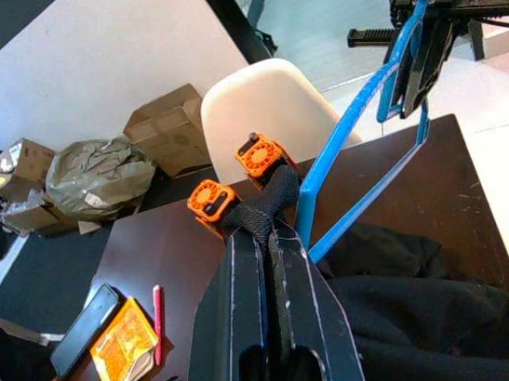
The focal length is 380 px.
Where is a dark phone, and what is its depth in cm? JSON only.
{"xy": [102, 307], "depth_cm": 72.3}
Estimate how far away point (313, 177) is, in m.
0.126
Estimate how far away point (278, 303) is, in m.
0.075
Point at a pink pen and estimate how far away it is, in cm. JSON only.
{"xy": [158, 293], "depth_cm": 66.3}
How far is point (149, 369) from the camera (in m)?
0.569
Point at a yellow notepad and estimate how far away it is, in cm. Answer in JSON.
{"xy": [121, 352], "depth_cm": 62.2}
